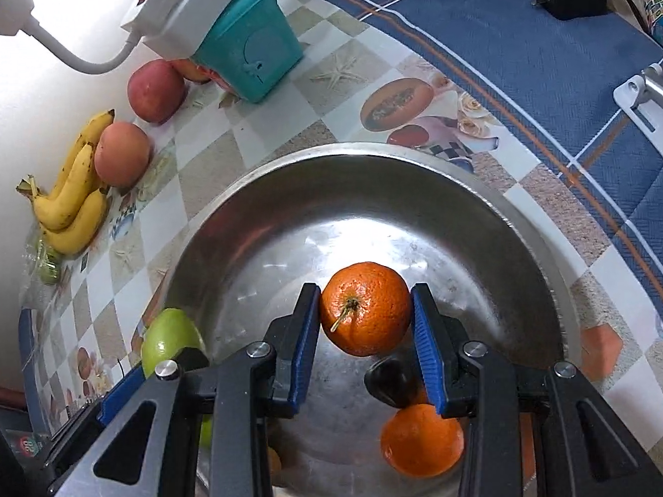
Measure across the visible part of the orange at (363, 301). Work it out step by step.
Actual size ~ 3.5 cm
Opposite edges: (356, 263), (374, 354)
Size in the image = sqrt((374 - 356)**2 + (354 - 263)**2) = 93 px
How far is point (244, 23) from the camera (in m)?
0.185
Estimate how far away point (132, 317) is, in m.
0.212
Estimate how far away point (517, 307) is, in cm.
12.3
